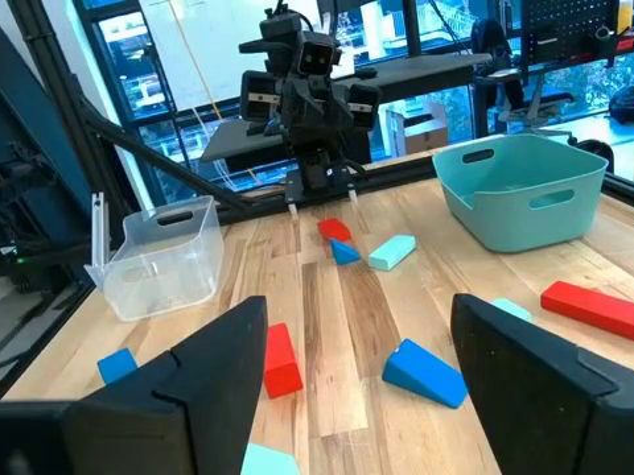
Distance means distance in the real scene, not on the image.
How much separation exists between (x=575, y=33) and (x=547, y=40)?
13.9 cm

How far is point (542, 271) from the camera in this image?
430 millimetres

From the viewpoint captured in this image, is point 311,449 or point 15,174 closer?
point 311,449

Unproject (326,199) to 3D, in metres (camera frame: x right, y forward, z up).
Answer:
(0.018, 0.761, 0.067)

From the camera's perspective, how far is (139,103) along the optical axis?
359.5cm

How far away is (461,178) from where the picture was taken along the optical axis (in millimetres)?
619

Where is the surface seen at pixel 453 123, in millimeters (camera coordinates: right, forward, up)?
(1066, 3316, 892)

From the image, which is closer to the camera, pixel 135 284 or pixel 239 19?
pixel 135 284

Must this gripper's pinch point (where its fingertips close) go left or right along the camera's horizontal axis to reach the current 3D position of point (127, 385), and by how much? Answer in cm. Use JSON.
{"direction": "left", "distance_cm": 4.0}

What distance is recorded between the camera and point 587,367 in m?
0.067

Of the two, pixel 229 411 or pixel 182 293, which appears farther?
pixel 182 293

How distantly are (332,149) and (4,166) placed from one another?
60.9 cm

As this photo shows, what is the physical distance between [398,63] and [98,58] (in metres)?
3.072

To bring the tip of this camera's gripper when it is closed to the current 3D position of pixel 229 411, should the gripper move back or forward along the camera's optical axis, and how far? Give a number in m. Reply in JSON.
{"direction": "back", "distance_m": 0.033}

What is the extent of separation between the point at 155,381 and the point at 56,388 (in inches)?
18.10

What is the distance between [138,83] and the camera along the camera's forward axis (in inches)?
139.10

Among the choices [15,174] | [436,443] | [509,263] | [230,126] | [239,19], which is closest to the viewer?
[436,443]

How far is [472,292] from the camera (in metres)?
0.424

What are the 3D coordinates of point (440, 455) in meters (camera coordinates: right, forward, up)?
(0.079, 0.272, -0.141)

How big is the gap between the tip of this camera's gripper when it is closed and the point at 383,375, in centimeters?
25.2

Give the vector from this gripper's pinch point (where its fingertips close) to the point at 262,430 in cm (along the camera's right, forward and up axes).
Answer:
(-5.4, 21.6, -12.8)

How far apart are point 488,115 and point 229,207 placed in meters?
2.633

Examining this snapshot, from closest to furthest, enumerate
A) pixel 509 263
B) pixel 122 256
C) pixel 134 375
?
pixel 134 375 → pixel 509 263 → pixel 122 256

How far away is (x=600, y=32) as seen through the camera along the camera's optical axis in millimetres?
2087

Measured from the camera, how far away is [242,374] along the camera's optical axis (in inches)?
3.27

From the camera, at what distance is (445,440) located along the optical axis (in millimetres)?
281

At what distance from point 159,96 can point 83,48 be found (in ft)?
2.123
